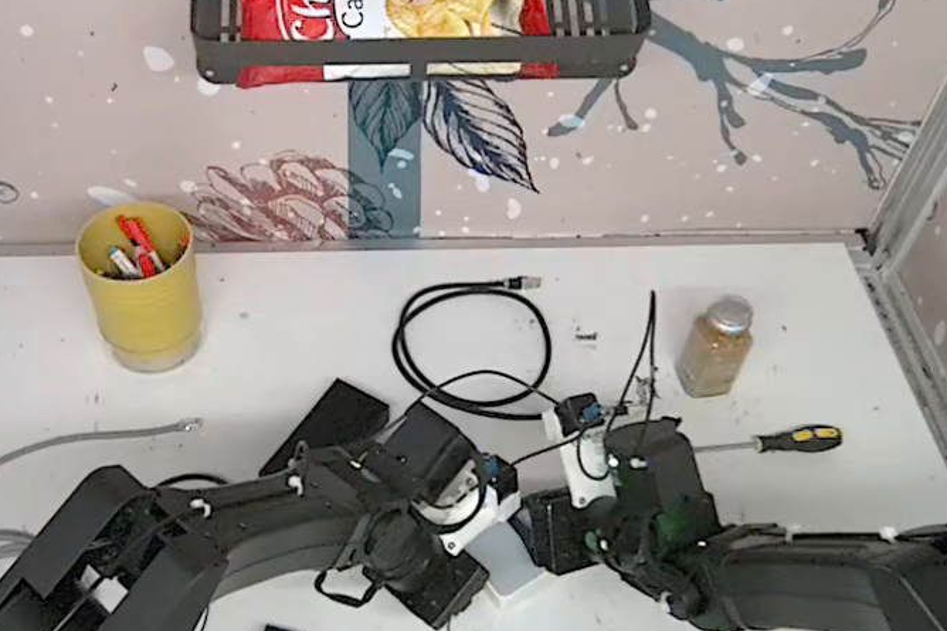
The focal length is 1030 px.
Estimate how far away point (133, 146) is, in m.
1.18
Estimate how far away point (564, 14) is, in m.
0.95
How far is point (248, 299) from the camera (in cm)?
117.0
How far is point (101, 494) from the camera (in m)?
0.55
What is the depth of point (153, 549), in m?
0.56
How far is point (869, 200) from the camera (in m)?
1.23
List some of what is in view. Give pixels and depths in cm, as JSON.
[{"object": "yellow pen cup", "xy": [143, 263], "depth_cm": 106.4}]
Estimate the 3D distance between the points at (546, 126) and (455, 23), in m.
0.31
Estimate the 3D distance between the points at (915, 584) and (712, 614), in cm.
21.6
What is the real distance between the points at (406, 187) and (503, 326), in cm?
20.5
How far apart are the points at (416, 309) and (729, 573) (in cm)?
54.5
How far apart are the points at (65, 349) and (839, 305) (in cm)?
89.0
